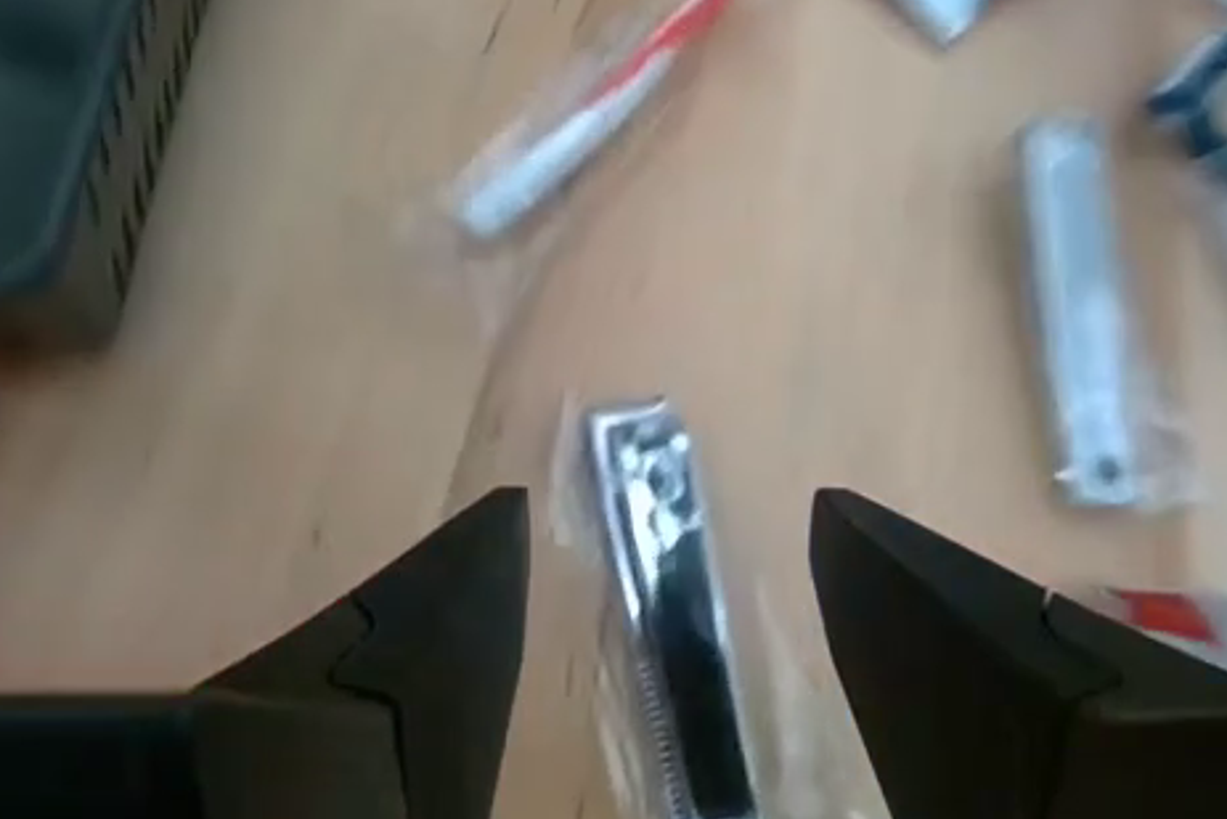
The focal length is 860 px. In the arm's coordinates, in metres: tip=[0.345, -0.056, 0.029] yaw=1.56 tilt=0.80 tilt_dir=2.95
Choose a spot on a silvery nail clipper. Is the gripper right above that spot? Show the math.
Silvery nail clipper: pixel (663, 621)
Spot straight below the gripper: (620, 591)
Error right in the image ≈ 0.008 m
Error up in the image ≈ -0.005 m
Image right, in the arm's axes = (cos(yaw), sin(yaw)) = (cos(1.56), sin(1.56)) = (0.011, 1.000)
Image up, in the arm's axes = (-sin(yaw), cos(yaw)) = (-1.000, 0.011)
Move = error right × image right + error up × image up = 0.008 × (0.011, 1.000) + (-0.005) × (-1.000, 0.011) = (0.005, 0.008) m
Goal = tip + move = (0.345, -0.056) + (0.005, 0.008) = (0.350, -0.048) m
Length of the move = √(0.005² + 0.008²) = 0.009 m
Lined up (within 0.02 m)? 0.009 < 0.02, so yes
